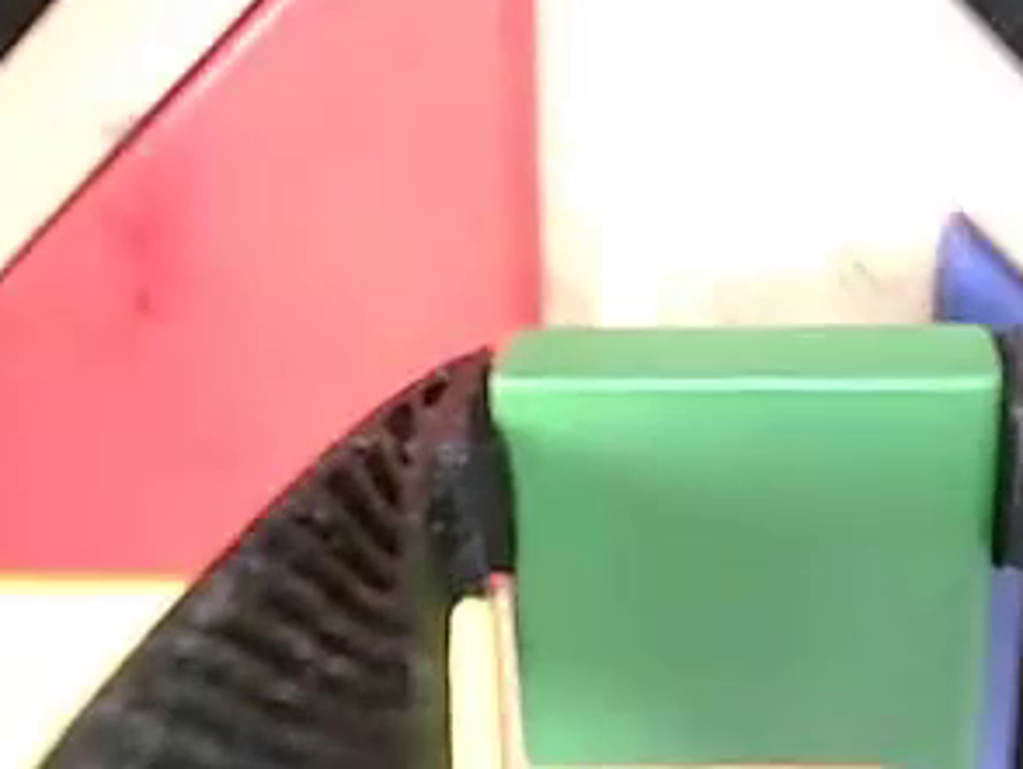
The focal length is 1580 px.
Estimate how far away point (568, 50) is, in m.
0.132
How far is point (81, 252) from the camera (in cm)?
13.2
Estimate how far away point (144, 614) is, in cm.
14.6
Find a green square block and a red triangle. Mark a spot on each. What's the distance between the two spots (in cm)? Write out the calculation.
Green square block: pixel (749, 506), depth ≈ 12.2 cm
Red triangle: pixel (307, 231), depth ≈ 13.2 cm
Offset in the image plane ≈ 4.3 cm
Depth offset = 13.2 - 12.2 = 1.0 cm
Straight-line distance = √(offset in the image plane² + depth offset²) = √(4.3² + 1.0²) = 4.4 cm
